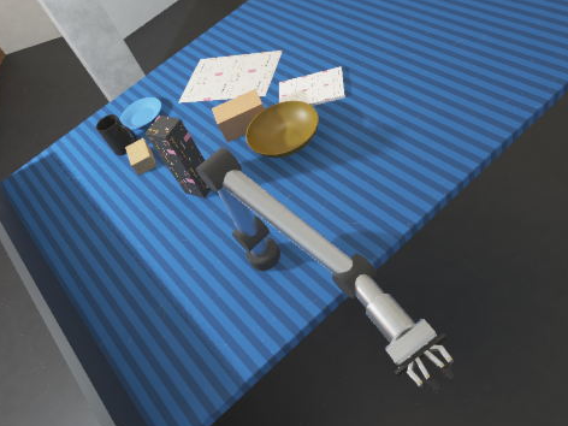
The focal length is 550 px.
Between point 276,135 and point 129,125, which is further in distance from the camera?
point 129,125

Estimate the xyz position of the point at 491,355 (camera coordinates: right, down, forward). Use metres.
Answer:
(0.692, 0.476, 1.850)

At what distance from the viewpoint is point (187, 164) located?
1.34 meters

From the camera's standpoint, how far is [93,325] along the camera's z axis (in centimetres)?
127.7

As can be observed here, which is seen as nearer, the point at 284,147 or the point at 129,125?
the point at 284,147

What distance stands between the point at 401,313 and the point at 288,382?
1.20 meters

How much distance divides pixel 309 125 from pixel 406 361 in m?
0.75

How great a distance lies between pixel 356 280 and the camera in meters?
0.97

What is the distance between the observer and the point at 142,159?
1.53m

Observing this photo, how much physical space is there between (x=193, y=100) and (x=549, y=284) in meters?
1.37

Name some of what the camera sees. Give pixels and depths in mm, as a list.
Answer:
- mug [116, 134]: 1590 mm
- box [141, 157]: 1542 mm
- plate [141, 112]: 1749 mm

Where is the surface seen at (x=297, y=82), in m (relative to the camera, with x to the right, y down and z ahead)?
(0.039, -0.375, 1.589)

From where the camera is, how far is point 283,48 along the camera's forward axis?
1733mm

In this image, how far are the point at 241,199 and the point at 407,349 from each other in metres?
0.38

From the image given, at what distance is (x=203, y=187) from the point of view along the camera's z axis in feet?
4.63

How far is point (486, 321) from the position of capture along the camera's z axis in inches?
75.78

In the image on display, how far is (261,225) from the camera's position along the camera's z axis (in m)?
1.15
